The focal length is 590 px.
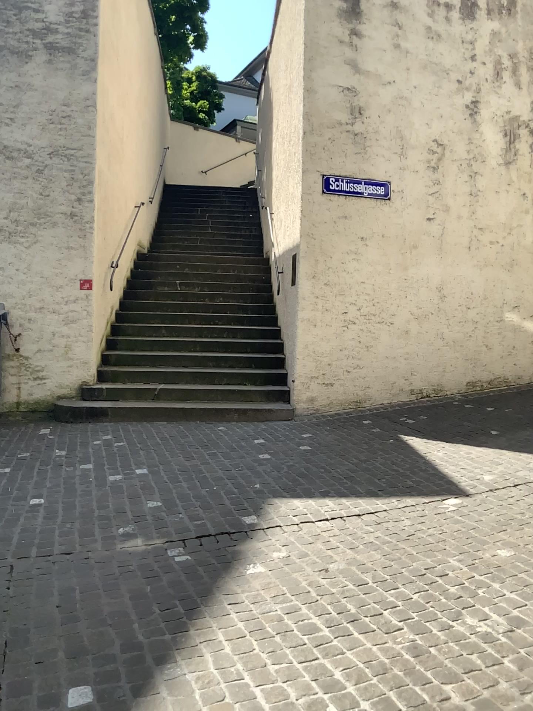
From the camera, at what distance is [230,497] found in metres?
4.34

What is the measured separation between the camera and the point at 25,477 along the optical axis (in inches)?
184

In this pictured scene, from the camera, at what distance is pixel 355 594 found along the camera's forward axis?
283cm

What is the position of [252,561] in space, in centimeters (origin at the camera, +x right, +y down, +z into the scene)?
(-8, 114, 325)

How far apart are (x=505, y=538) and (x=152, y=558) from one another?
204 cm

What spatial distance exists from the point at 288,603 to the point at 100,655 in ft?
2.86

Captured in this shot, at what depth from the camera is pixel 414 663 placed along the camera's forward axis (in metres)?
2.29

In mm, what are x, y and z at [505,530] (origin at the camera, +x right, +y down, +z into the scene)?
(1445, 1076, 3596)

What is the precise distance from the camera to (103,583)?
9.83 ft

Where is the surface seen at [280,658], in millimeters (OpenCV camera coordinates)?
(50, 1192, 2314)

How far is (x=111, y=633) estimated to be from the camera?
252 centimetres

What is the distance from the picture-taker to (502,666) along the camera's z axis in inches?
89.6

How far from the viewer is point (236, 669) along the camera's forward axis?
7.35 ft

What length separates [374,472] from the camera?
15.8 ft
